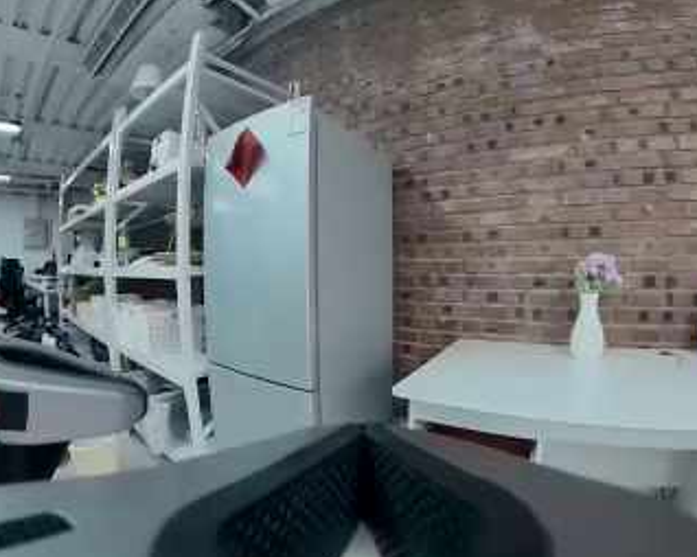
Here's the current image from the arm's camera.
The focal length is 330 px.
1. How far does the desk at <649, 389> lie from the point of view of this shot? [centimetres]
Roughly 58.0 cm.
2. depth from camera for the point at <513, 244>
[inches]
Its depth is about 44.4 in.
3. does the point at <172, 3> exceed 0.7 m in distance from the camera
Yes
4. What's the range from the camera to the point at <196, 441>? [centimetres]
The depth is 122.9 cm.
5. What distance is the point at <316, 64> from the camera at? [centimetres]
Approximately 162.6 cm.
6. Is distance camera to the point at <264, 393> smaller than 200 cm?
Yes
